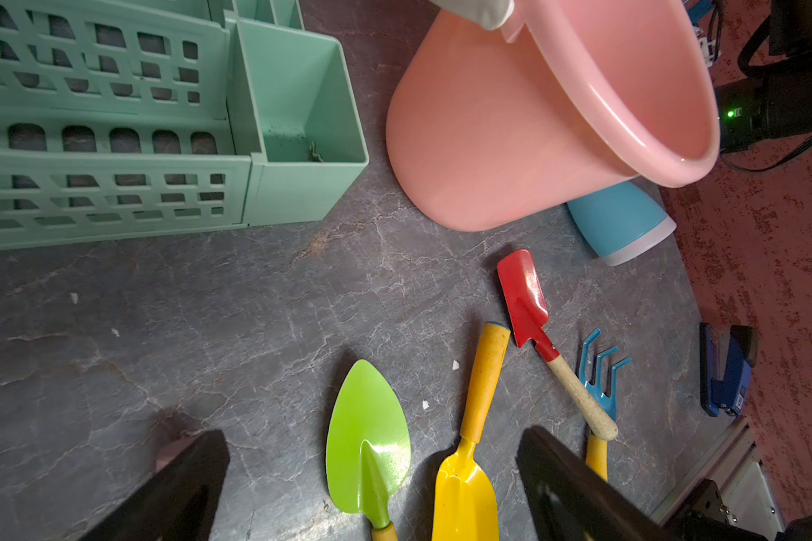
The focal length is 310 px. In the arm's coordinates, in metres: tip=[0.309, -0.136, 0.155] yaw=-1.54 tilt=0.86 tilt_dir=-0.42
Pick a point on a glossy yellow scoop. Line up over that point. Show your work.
Glossy yellow scoop: at (465, 501)
Where the gripper would land: (281, 397)
Error right in the image ≈ 0.160 m
Error up in the image ≈ -0.085 m
Image right, in the arm's axes = (cos(yaw), sin(yaw)) = (cos(-1.54), sin(-1.54)) = (0.031, -1.000)
Image up, in the arm's axes = (-sin(yaw), cos(yaw)) = (1.000, 0.031)
Move = error right × image right + error up × image up = 0.160 × (0.031, -1.000) + (-0.085) × (1.000, 0.031) = (-0.080, -0.163) m
Target = tip + move = (0.309, -0.136) + (-0.080, -0.163) = (0.229, -0.299) m
Length of the move = √((-0.080)² + (-0.163)²) = 0.182 m
Lined up before moving (within 0.02 m)? 0.182 ≥ 0.02, so no
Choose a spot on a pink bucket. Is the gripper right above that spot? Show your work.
Pink bucket: at (520, 125)
Where the gripper would land: (281, 397)
Error right in the image ≈ 0.100 m
Error up in the image ≈ 0.150 m
Image right, in the arm's axes = (cos(yaw), sin(yaw)) = (cos(-1.54), sin(-1.54)) = (0.031, -1.000)
Image up, in the arm's axes = (-sin(yaw), cos(yaw)) = (1.000, 0.031)
Move = error right × image right + error up × image up = 0.100 × (0.031, -1.000) + 0.150 × (1.000, 0.031) = (0.153, -0.095) m
Target = tip + move = (0.309, -0.136) + (0.153, -0.095) = (0.462, -0.231) m
Length of the move = √(0.153² + (-0.095)²) = 0.180 m
Lined up (within 0.02 m)? 0.180 ≥ 0.02, so no
